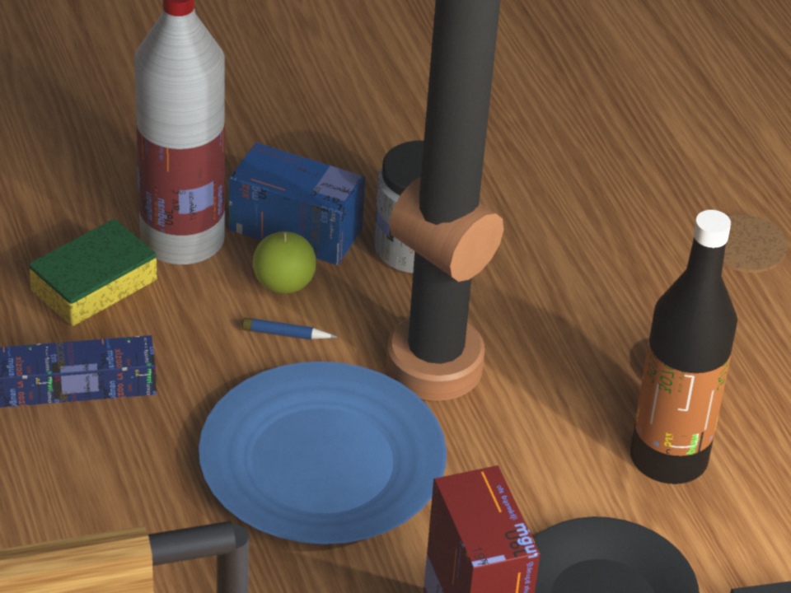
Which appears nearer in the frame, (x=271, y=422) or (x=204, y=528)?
(x=204, y=528)

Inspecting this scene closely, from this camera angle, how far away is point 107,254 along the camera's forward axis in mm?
2415

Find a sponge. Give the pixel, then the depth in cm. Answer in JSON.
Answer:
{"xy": [93, 272], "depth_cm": 239.6}

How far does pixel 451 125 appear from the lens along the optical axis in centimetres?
212.6

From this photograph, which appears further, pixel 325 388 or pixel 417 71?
pixel 417 71

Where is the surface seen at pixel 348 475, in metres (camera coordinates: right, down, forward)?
(-0.045, 0.169, 2.259)

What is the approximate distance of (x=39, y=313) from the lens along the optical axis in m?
2.403

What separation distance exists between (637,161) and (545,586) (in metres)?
0.623

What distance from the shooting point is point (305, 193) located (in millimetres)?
2443

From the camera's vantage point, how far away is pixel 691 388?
218.7 cm

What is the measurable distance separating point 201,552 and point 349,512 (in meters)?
0.555

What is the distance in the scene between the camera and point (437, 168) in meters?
2.164

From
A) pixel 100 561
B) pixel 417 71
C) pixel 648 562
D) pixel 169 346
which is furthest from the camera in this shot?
pixel 417 71

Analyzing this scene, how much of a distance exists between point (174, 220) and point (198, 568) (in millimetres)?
411

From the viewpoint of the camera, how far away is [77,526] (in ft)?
7.227

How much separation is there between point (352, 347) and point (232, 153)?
0.321 meters

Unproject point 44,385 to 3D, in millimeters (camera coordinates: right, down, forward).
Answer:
(-336, 86, 2295)

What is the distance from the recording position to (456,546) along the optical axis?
198.6 cm

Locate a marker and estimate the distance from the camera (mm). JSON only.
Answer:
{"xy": [283, 329], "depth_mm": 2388}
